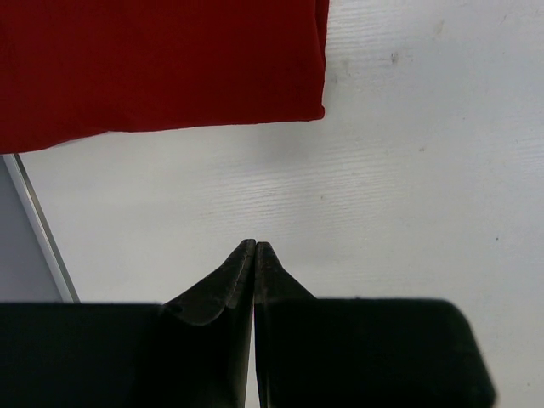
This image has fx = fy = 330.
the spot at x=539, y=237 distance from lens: 24.2 centimeters
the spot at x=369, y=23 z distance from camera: 20.0 centimeters
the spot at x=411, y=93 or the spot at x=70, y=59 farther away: the spot at x=411, y=93
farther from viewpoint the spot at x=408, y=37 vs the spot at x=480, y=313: the spot at x=480, y=313
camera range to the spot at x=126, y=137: 23.9 centimeters
